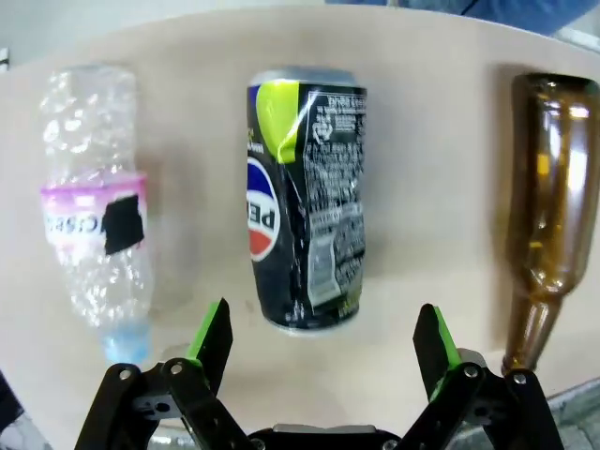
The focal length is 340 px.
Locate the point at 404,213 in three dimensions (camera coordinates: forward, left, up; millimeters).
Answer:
(184, -58, 9)

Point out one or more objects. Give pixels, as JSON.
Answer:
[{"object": "brown glass bottle", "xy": [549, 206]}, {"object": "pink label band", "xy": [94, 197]}]

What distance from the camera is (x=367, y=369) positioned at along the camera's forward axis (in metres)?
0.222

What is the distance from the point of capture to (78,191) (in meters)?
0.136

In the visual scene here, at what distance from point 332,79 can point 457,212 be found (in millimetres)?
110

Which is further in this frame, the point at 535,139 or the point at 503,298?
the point at 503,298

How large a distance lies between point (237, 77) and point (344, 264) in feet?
0.358

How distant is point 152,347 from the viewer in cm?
22.4

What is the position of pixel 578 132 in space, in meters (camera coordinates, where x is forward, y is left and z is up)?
(0.115, -0.130, 0.045)

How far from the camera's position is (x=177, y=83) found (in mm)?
164

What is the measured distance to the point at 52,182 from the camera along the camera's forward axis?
135 mm

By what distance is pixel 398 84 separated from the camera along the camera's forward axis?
0.529ft

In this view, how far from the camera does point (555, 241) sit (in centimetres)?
13.7

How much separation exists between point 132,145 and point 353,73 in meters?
0.121

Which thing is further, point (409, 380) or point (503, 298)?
point (409, 380)

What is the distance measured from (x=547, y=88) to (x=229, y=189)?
0.172 m

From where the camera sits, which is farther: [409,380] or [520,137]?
[409,380]

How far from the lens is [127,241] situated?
15.5 centimetres
